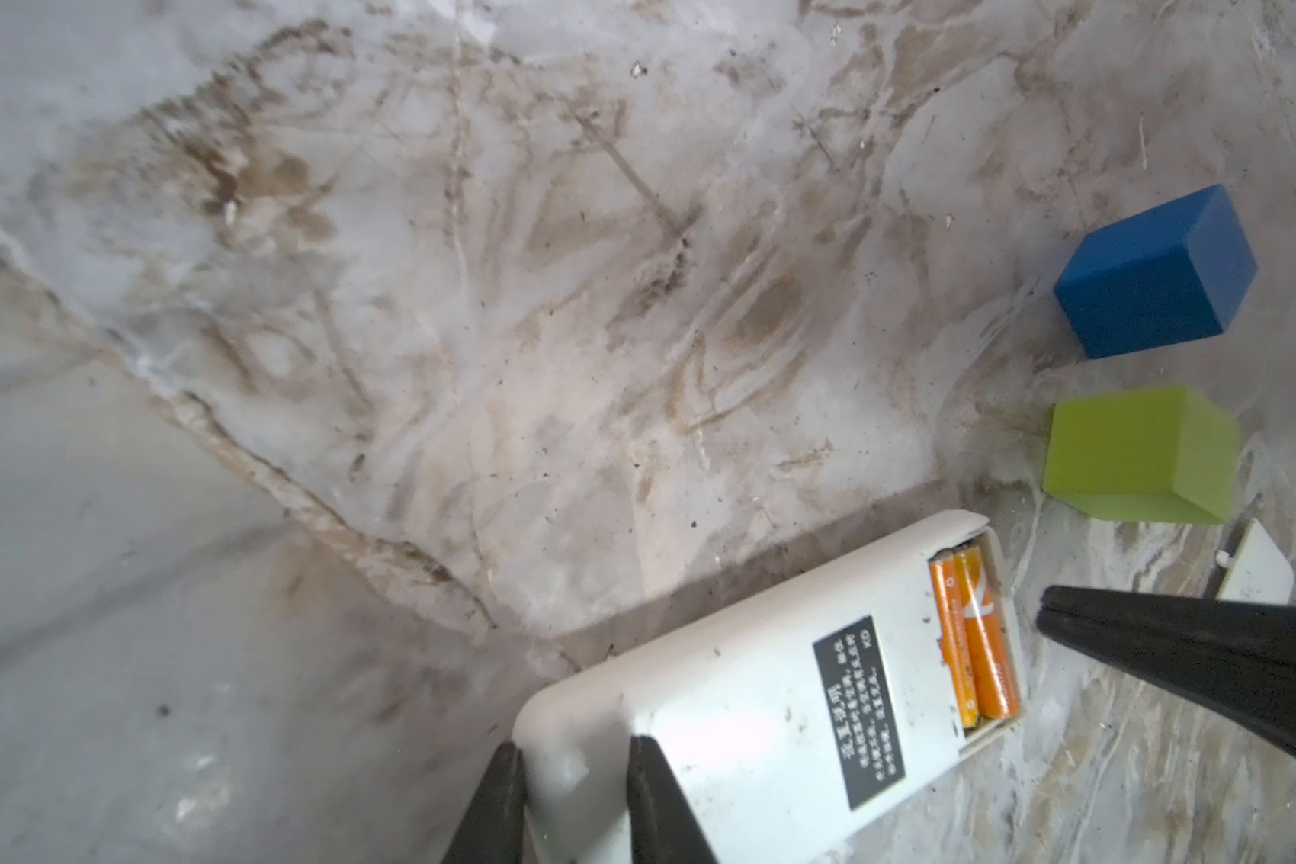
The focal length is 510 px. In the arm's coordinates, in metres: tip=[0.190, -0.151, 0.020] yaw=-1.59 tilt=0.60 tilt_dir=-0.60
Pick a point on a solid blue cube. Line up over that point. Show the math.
Solid blue cube: pixel (1159, 273)
Going straight down, the gripper lands at: (569, 778)
Offset right in the picture ≈ 0.177 m
Offset up in the picture ≈ 0.107 m
Picture right, in the arm's axes = (cos(yaw), sin(yaw)) = (cos(-1.59), sin(-1.59)) = (-0.019, -1.000)
Picture up, in the arm's axes = (-sin(yaw), cos(yaw)) = (1.000, -0.019)
Move = offset right × picture right + offset up × picture up = 0.177 × (-0.019, -1.000) + 0.107 × (1.000, -0.019) = (0.104, -0.179) m
New position = tip + move = (0.190, -0.151) + (0.104, -0.179) = (0.294, -0.330) m
Length of the move = √(0.104² + (-0.179)²) = 0.207 m
Lined up already (within 0.02 m)? 0.207 ≥ 0.02, so no
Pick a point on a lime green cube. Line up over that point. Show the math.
Lime green cube: pixel (1142, 464)
Going straight down, the gripper lands at: (569, 778)
Offset right in the picture ≈ 0.168 m
Offset up in the picture ≈ 0.056 m
Picture right, in the arm's axes = (cos(yaw), sin(yaw)) = (cos(-1.59), sin(-1.59)) = (-0.019, -1.000)
Picture up, in the arm's axes = (-sin(yaw), cos(yaw)) = (1.000, -0.019)
Move = offset right × picture right + offset up × picture up = 0.168 × (-0.019, -1.000) + 0.056 × (1.000, -0.019) = (0.053, -0.169) m
New position = tip + move = (0.190, -0.151) + (0.053, -0.169) = (0.243, -0.320) m
Length of the move = √(0.053² + (-0.169)²) = 0.177 m
Lined up already (within 0.02 m)? 0.177 ≥ 0.02, so no
